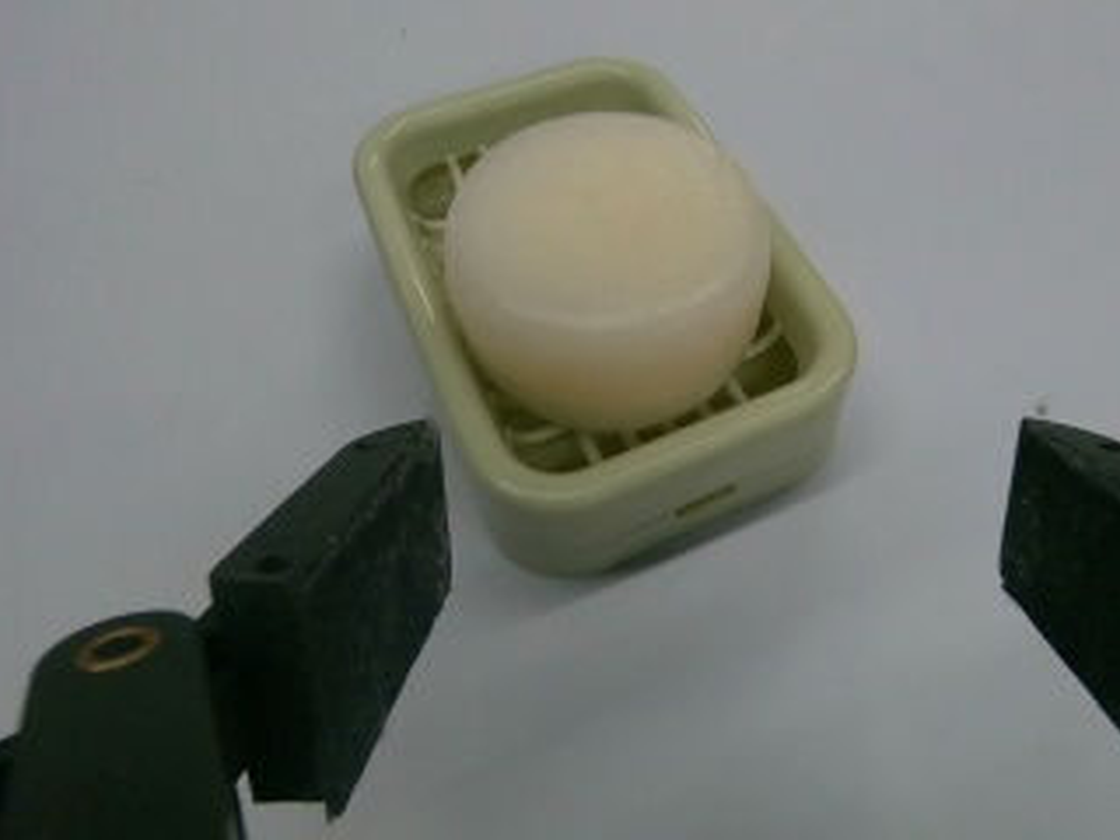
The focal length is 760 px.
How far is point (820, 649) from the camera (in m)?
0.157
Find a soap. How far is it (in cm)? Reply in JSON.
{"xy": [603, 264], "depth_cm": 14.3}
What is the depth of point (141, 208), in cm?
22.1
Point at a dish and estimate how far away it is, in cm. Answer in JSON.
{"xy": [673, 502], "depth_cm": 15.3}
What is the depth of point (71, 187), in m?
0.225
